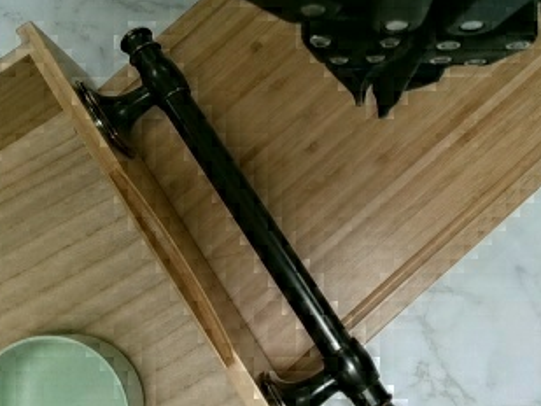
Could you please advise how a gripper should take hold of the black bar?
Close the gripper around the middle of the bar, between its two mounts, with the fingers on either side of it.
What's the depth to the cutting board @ (x=379, y=184)?
424 mm
So how far away from us is pixel (x=128, y=130) in this picture?
374 mm
Which one's nearer, the dark bar handle @ (x=240, y=203) or pixel (x=23, y=123)?
the dark bar handle @ (x=240, y=203)
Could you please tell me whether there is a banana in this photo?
No, there is no banana in view.
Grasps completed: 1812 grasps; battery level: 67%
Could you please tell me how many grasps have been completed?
1812 grasps have been completed.
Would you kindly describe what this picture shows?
A glossy black bar handle is mounted on the edge of a wooden tray or drawer, with a pale green round dish inside it, a wooden board alongside, a marbled surface beneath, and a dark gripper at the top.
